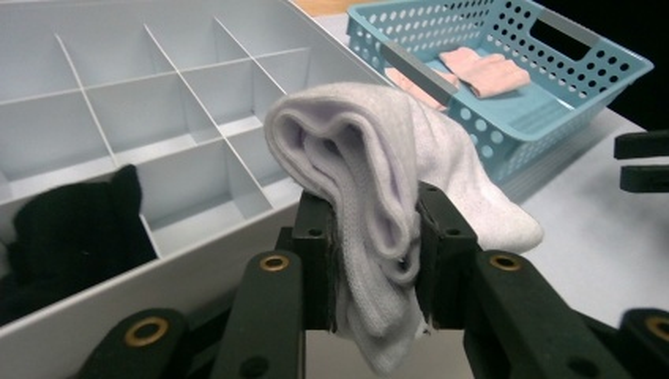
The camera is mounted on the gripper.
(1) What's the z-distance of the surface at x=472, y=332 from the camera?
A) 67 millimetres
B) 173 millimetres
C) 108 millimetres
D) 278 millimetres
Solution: A) 67 millimetres
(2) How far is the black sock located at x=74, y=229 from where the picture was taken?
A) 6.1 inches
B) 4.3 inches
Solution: A) 6.1 inches
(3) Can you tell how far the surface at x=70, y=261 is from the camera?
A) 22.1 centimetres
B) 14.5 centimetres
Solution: B) 14.5 centimetres
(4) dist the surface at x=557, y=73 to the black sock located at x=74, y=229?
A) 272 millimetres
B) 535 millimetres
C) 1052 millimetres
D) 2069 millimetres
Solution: B) 535 millimetres
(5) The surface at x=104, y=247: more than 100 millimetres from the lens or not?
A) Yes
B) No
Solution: A) Yes
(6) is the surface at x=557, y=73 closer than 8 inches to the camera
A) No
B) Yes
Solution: A) No
